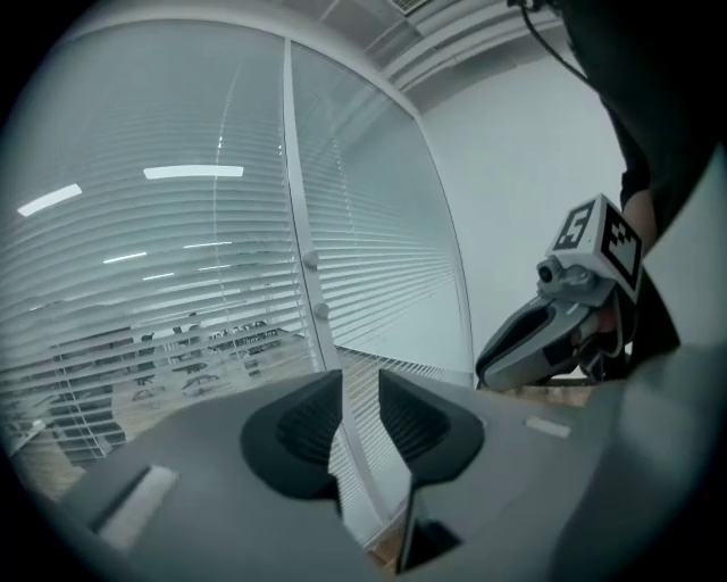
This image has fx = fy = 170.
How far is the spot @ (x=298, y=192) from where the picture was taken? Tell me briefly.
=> Close to 13.1 in.
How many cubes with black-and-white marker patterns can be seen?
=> There is one marker cube.
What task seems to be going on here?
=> Possibly opening or closing a door
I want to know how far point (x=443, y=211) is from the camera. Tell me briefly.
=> Around 35.2 in.
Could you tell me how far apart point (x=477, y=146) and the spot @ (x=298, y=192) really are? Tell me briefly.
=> Looks like 49.1 in.
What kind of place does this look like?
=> An indoor office
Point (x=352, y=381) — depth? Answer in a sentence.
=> It's roughly 15.9 in from the lens.
